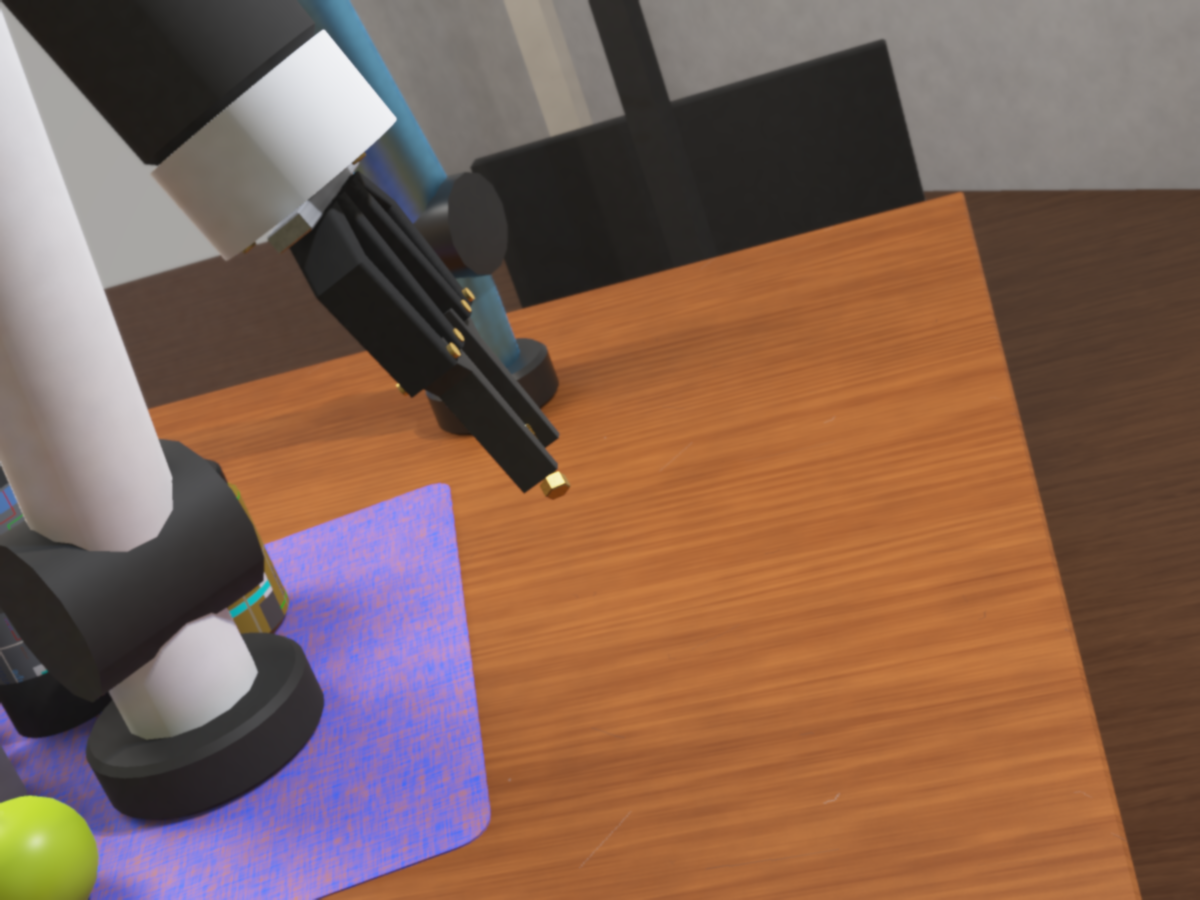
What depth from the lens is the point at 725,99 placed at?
2.289 metres

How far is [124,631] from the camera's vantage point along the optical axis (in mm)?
766

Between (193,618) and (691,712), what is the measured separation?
25.8 cm

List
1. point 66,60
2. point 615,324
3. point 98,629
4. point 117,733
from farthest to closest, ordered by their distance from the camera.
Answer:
point 615,324
point 117,733
point 98,629
point 66,60

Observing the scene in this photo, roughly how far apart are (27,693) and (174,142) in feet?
1.893

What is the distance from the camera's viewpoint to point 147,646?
2.568ft

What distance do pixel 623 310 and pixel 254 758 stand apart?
1.931 feet

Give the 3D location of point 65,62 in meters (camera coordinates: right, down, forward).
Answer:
(-0.149, -0.108, 0.441)

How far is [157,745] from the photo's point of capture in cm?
81.0

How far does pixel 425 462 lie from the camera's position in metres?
1.134

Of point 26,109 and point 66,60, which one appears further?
point 26,109

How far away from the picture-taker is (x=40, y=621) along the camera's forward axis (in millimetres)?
784

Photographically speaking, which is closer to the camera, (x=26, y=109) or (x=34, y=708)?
(x=26, y=109)

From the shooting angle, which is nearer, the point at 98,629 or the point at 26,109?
the point at 26,109

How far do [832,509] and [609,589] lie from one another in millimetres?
132

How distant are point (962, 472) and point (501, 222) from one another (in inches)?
16.43

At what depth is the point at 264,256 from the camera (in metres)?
5.322

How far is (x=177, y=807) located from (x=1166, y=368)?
211.6cm

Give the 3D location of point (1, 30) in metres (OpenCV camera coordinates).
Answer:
(-0.251, -0.176, 0.661)

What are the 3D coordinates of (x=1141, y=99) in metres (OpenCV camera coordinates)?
(1.093, -0.708, 3.189)

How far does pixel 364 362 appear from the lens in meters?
1.387

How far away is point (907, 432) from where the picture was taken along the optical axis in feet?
3.062

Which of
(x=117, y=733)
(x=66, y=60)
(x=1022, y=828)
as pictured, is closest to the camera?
(x=66, y=60)
